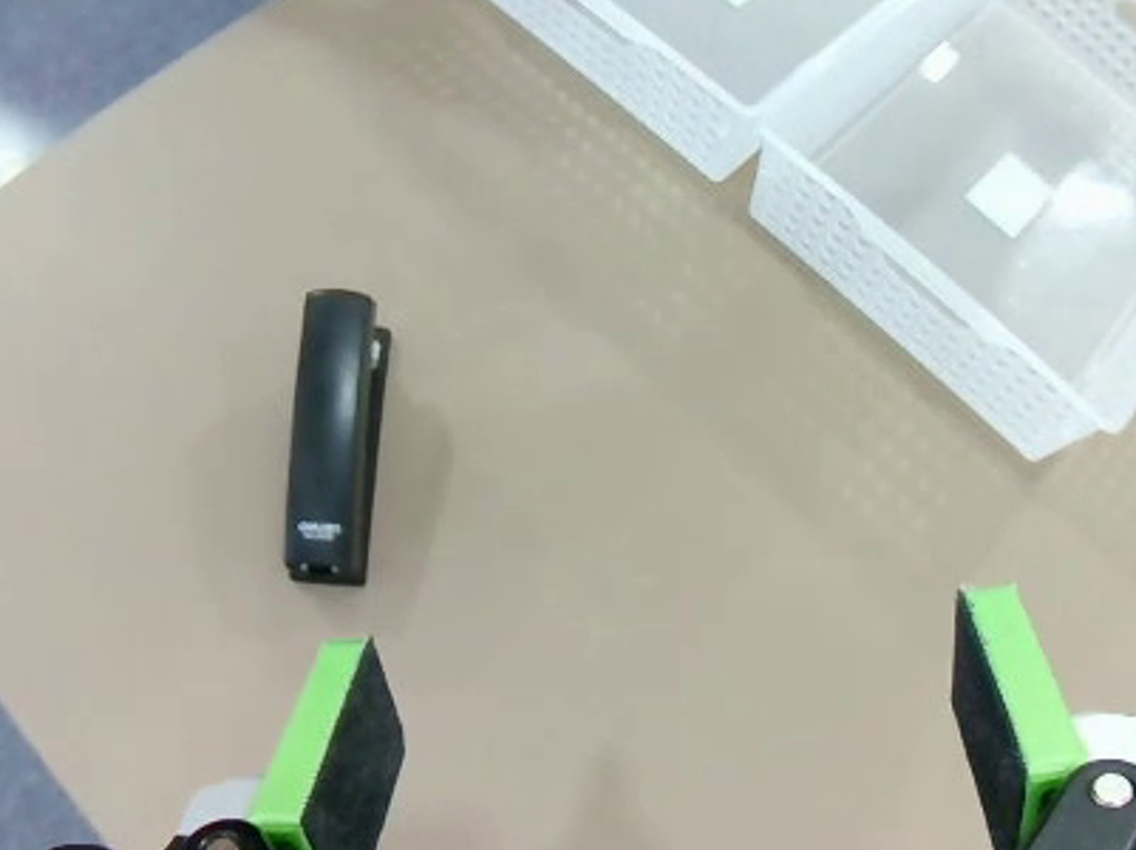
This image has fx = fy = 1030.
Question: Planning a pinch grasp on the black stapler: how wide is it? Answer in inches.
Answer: 1.4 in

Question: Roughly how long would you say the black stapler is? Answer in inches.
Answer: 4.7 in

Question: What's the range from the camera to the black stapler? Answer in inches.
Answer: 15.8 in

